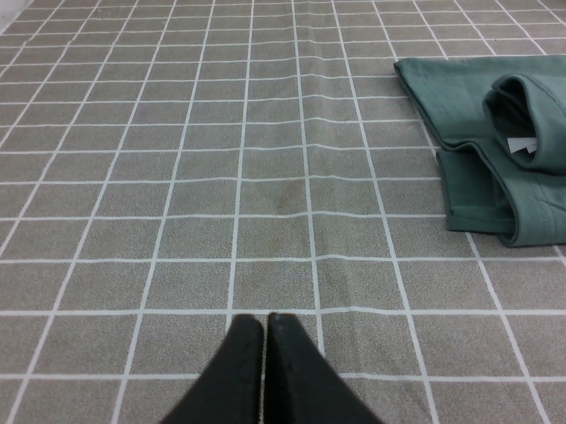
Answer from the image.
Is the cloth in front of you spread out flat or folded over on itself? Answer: Folded over on itself
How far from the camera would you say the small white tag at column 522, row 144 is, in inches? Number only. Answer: 13.2
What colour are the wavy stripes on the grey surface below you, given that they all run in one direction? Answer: They're white, but they cross in a grid
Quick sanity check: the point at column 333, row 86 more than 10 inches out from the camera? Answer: Yep.
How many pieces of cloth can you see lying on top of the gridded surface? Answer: There is one piece of cloth lying on it.
